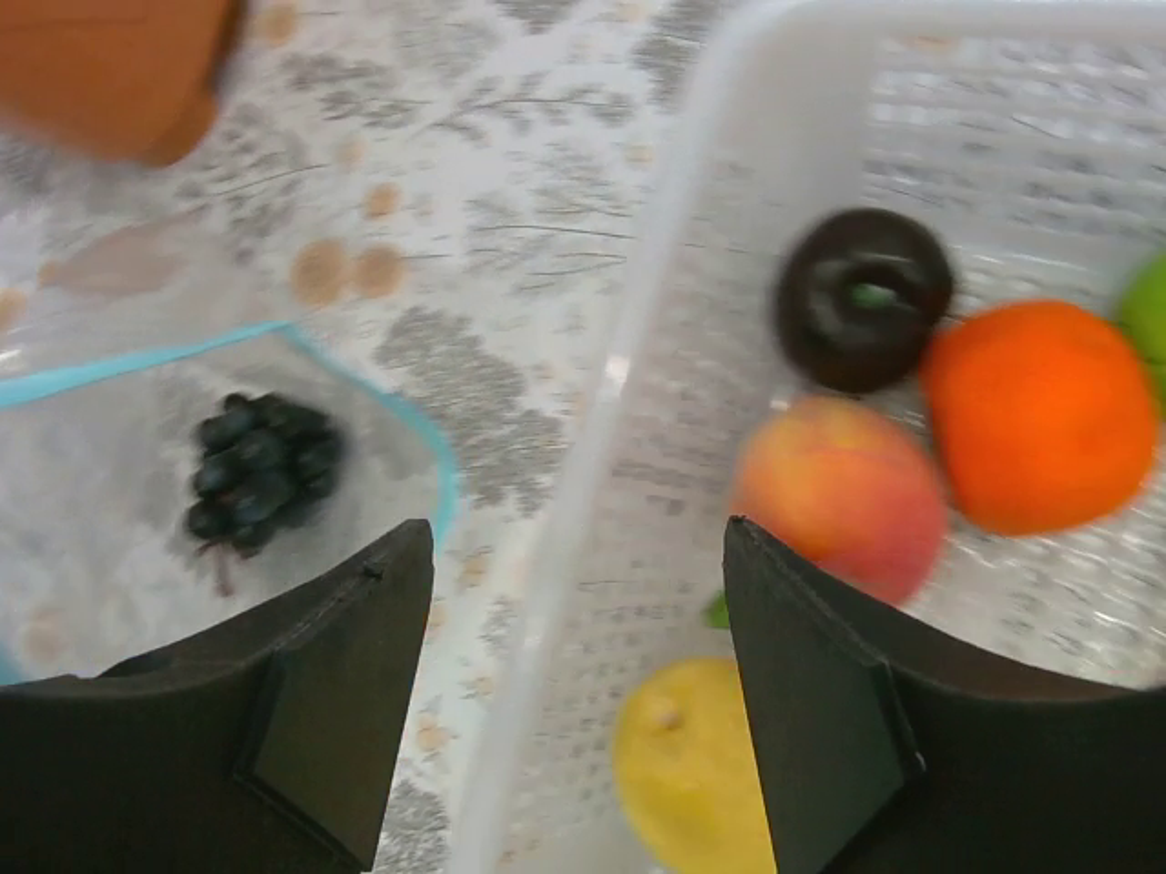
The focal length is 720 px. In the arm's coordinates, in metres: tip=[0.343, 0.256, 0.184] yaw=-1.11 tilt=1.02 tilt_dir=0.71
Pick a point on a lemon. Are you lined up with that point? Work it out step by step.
Lemon: at (685, 769)
Spot straight below the gripper: (730, 528)
Error right in the image ≈ -0.001 m
Error up in the image ≈ -0.076 m
Image right, in the arm's axes = (cos(yaw), sin(yaw)) = (cos(-1.11), sin(-1.11)) = (0.445, -0.896)
Image up, in the arm's axes = (-sin(yaw), cos(yaw)) = (0.896, 0.445)
Move = error right × image right + error up × image up = -0.001 × (0.445, -0.896) + (-0.076) × (0.896, 0.445) = (-0.069, -0.033) m
Target = tip + move = (0.343, 0.256) + (-0.069, -0.033) = (0.274, 0.223) m
Distance to move = √((-0.069)² + (-0.033)²) = 0.076 m
Lined up (within 0.02 m)? 0.076 ≥ 0.02, so no
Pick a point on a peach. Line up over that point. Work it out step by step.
Peach: at (835, 481)
Spot straight below the gripper: (730, 528)
Error right in the image ≈ 0.046 m
Error up in the image ≈ 0.015 m
Image right, in the arm's axes = (cos(yaw), sin(yaw)) = (cos(-1.11), sin(-1.11)) = (0.445, -0.896)
Image up, in the arm's axes = (-sin(yaw), cos(yaw)) = (0.896, 0.445)
Move = error right × image right + error up × image up = 0.046 × (0.445, -0.896) + 0.015 × (0.896, 0.445) = (0.034, -0.035) m
Target = tip + move = (0.343, 0.256) + (0.034, -0.035) = (0.377, 0.221) m
Distance to move = √(0.034² + (-0.035)²) = 0.049 m
Lined up before moving (within 0.02 m)? 0.049 ≥ 0.02, so no
